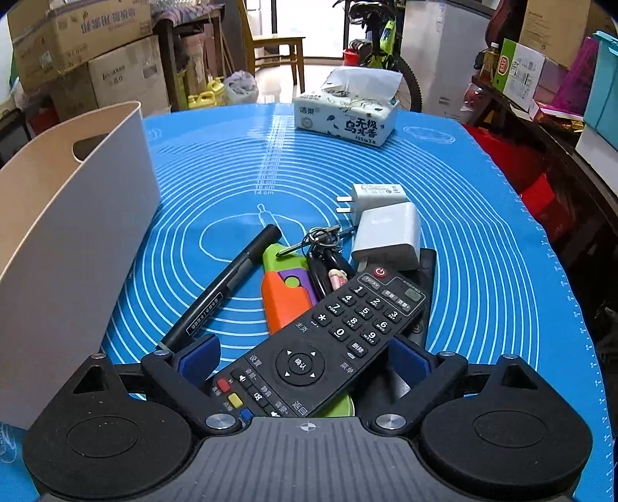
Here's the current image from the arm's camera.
Which one's nearer, the bin at (x=77, y=216) or the spot at (x=370, y=91)?
a: the bin at (x=77, y=216) b: the spot at (x=370, y=91)
Answer: a
I need to know: is the black marker at (x=228, y=290) over 300 mm from the camera?
a: Yes b: No
Answer: b
For the spot at (x=456, y=99) and the black remote at (x=328, y=340), which is farther from the camera?
a: the spot at (x=456, y=99) b: the black remote at (x=328, y=340)
Answer: a
Where along the depth axis is the tissue pack at (x=348, y=112), counting from the camera?
a: 720 mm b: 332 mm
Answer: b
What's the distance to the green tin at (x=340, y=406) from the camera position?
a: 23 mm b: 138 mm c: 76 mm d: 42 mm
Answer: b
What's the depth to the spot at (x=238, y=373)?
a: 62 mm b: 135 mm c: 29 mm
Answer: b
What distance is the spot at (x=281, y=360) from the camera at?
a: 80 mm b: 141 mm c: 250 mm
Answer: b
